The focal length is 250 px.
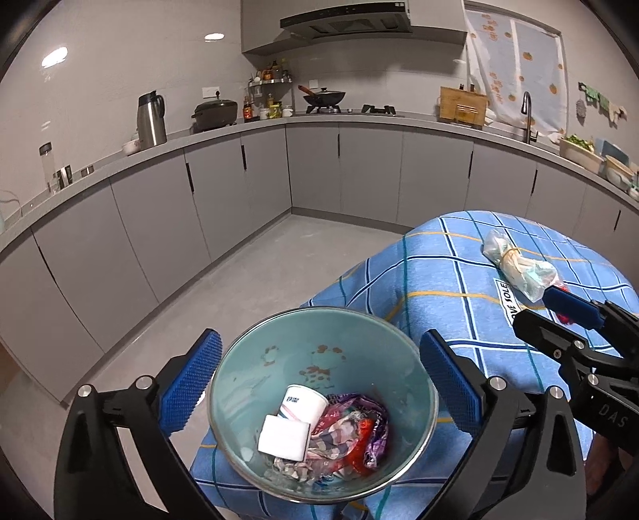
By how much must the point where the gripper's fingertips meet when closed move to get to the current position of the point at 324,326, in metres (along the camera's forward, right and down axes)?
(0.171, 0.005, 0.045)

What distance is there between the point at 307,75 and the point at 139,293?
82.18 inches

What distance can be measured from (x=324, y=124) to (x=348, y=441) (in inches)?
63.39

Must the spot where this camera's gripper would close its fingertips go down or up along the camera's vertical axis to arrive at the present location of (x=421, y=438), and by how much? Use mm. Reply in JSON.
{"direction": "down", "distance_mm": 114}

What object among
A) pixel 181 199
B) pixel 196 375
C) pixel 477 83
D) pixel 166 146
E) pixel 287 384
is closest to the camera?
pixel 196 375

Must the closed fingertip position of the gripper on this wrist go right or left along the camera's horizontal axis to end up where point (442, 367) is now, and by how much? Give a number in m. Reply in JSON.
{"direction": "right", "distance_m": 0.049}

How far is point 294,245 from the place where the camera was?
158.0cm

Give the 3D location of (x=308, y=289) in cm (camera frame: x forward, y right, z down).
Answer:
(123.3, -5.9, 13.3)

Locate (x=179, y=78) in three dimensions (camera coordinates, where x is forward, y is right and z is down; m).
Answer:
(1.135, -0.974, -1.278)

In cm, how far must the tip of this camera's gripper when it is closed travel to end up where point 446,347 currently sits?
6.7

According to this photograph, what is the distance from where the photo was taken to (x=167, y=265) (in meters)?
1.023

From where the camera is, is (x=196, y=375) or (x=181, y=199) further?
(x=181, y=199)

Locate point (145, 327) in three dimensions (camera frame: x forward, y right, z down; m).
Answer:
(0.963, -0.862, 0.320)

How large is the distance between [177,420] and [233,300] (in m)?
1.180

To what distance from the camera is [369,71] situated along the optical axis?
1.494 m

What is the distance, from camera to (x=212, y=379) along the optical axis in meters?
0.209

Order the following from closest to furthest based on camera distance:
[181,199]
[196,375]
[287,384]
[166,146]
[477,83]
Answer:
1. [196,375]
2. [287,384]
3. [166,146]
4. [181,199]
5. [477,83]

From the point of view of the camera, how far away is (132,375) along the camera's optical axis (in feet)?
2.470

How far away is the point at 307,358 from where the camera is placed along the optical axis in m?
0.332

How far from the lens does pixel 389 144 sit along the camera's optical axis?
51.40 inches

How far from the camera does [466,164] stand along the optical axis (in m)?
1.145

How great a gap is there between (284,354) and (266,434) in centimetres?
11.3

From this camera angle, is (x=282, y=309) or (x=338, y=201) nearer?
(x=282, y=309)

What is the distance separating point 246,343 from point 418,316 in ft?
0.644

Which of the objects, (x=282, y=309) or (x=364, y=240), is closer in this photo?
(x=282, y=309)

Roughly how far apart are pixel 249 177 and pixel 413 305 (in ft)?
4.461

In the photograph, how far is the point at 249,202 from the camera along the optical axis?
1.455m
